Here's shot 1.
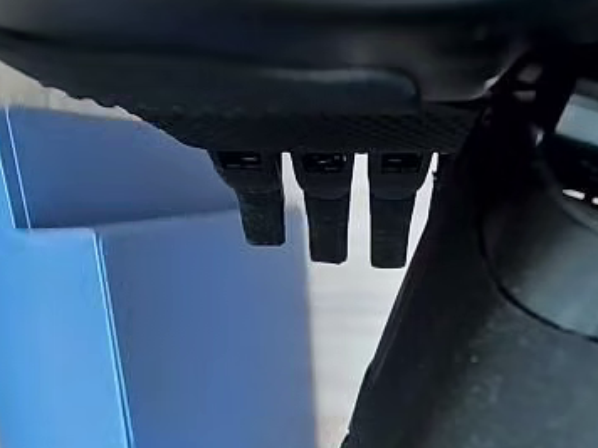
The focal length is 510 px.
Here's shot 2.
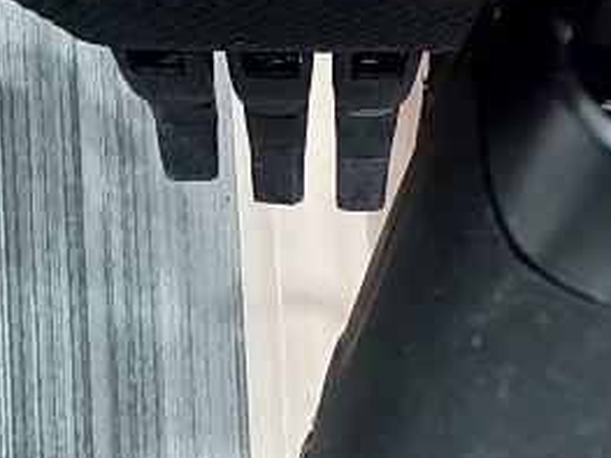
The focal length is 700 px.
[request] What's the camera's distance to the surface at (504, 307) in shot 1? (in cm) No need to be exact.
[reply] approx. 6 centimeters
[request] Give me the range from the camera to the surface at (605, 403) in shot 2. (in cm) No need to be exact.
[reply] approx. 7 centimeters
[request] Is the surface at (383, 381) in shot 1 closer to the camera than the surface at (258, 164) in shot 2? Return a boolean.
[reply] true
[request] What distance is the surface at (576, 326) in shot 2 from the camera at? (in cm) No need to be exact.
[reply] approx. 7 centimeters
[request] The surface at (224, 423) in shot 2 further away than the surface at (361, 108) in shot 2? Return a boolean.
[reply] true
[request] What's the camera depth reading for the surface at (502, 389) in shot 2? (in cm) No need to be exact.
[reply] approx. 7 centimeters
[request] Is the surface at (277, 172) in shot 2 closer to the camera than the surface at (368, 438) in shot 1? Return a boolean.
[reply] false
